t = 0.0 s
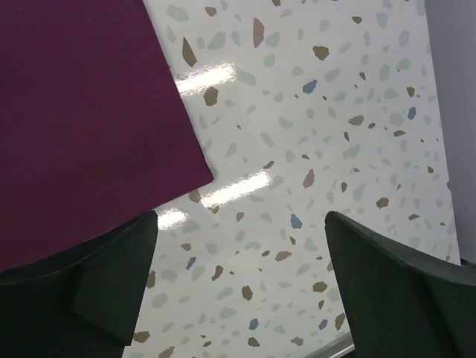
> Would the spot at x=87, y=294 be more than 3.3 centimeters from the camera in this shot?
yes
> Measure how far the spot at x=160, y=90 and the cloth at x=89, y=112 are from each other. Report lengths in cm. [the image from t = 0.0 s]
6.7
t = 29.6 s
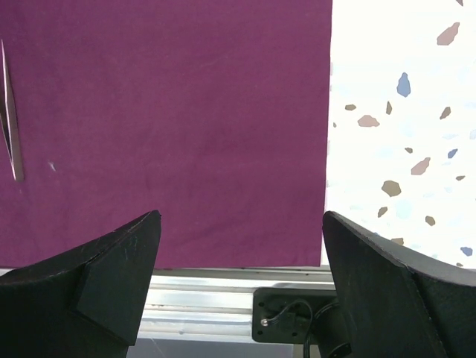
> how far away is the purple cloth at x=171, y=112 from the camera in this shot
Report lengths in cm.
27.8
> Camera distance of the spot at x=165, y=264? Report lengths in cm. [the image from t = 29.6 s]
32.7
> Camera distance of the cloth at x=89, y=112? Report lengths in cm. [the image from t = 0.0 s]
26.6
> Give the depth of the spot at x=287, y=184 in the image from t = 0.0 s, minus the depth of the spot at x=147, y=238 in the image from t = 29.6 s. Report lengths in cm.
20.9
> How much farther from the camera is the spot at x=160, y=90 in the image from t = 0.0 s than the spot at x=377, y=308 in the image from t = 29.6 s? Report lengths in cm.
19.0
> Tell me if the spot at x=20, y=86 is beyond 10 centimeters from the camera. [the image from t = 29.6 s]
yes
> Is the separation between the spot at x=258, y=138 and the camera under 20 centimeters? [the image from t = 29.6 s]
no
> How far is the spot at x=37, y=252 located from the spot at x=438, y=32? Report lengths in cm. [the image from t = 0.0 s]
51.7
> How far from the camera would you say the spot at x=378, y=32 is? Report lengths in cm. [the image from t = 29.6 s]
25.6
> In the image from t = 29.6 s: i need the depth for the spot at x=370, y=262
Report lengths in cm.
9.3
